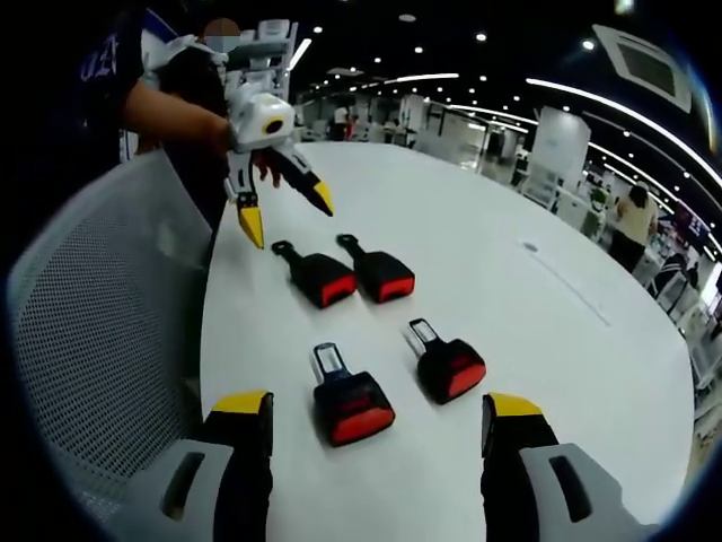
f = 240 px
The camera sees the spot at pixel <257, 226> at a depth of 24.9 centimeters.
The distance from the spot at pixel <257, 226> to the spot at pixel <369, 157> is 95.7 centimeters.
The Euclidean distance from the spot at pixel <566, 246> to the spot at pixel <314, 276> measures 71.3 centimeters.
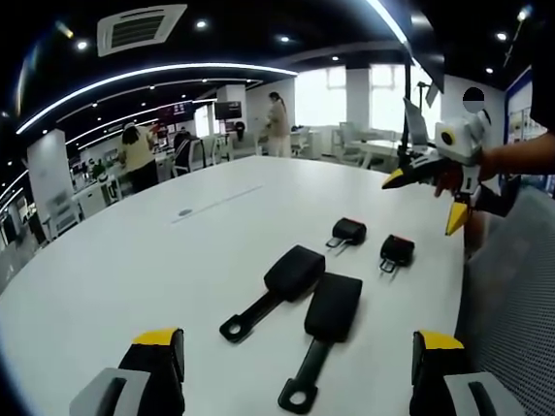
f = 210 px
The camera sees the spot at pixel <215, 69> at a depth of 426.4 centimeters.
The distance from the spot at pixel <432, 196> to the spot at pixel <367, 246> is 39.9 centimeters.
The Euclidean distance from the spot at pixel <459, 191> to the spot at pixel <232, 313> measures 34.7 centimeters.
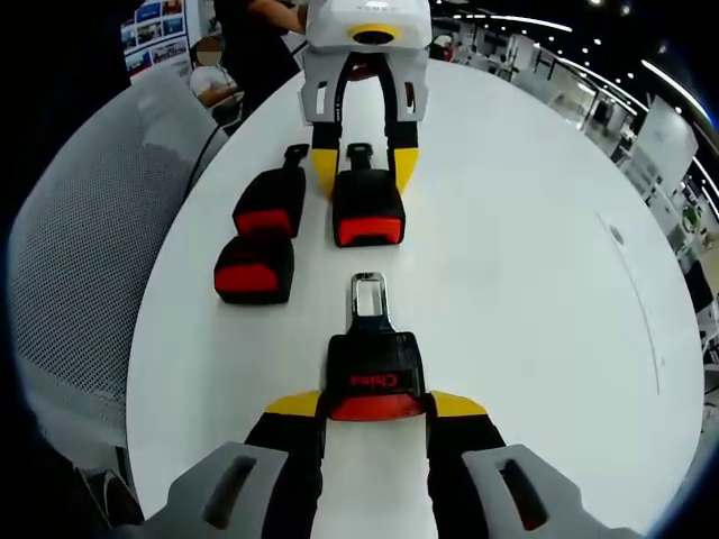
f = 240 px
The camera sees the spot at pixel <221, 254> at a depth of 14.3 centimeters.
The distance from the spot at pixel <524, 218> to the spot at pixel <221, 254> is 28.7 centimeters.
The Euclidean distance from the spot at pixel <302, 383> to the spot at pixel <294, 298> measures 5.9 centimeters.
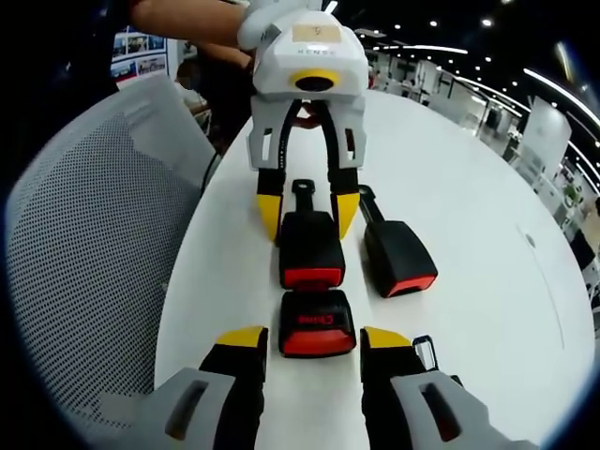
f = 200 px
The camera sees the spot at pixel <291, 105> at a depth of 14.1 centimeters.
The distance from the spot at pixel <150, 278> to the spot at pixel <440, 314> is 29.8 centimeters.
The Euclidean distance from the spot at pixel <181, 249> to the spot at pixel <228, 153> measures 22.1 centimeters.
